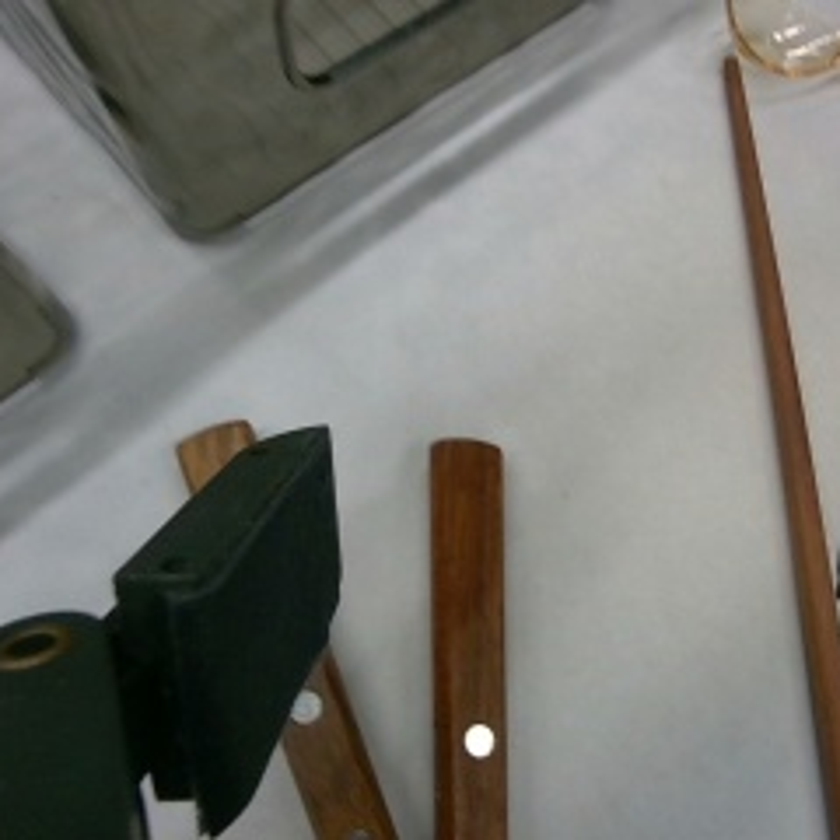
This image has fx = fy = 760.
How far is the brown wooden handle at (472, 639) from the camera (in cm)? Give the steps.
Real size ~ 1.3 cm
Opposite edges: (436, 641), (502, 639)
Size in pixels = sqrt((502 - 436)**2 + (641 - 639)**2) = 66 px
Depth = focal length * real size / size in pixels = 760 * 1.3 / 66 = 15.0 cm
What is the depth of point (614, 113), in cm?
21.0
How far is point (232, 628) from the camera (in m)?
0.070
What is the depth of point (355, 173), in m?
0.192
